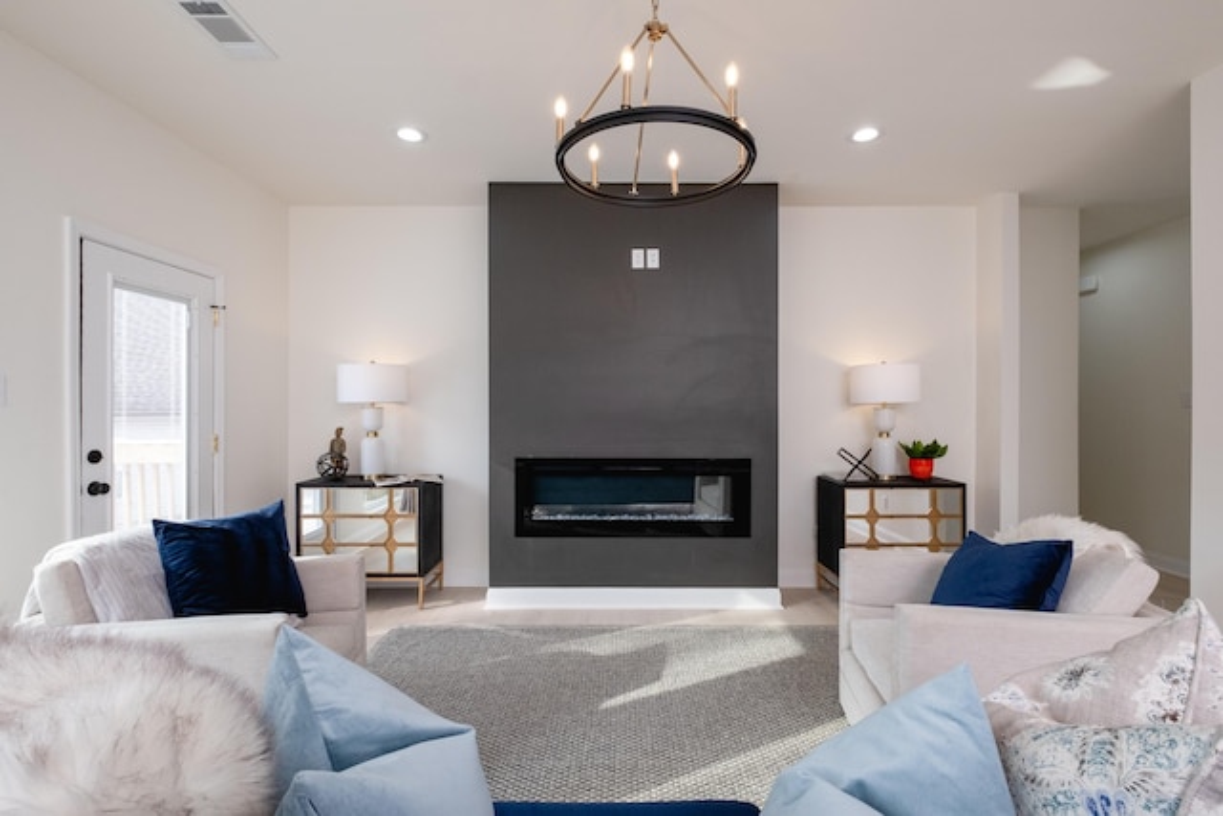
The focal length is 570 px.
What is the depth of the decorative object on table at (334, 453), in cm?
376.2
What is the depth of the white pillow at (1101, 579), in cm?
162.0
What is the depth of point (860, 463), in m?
4.00
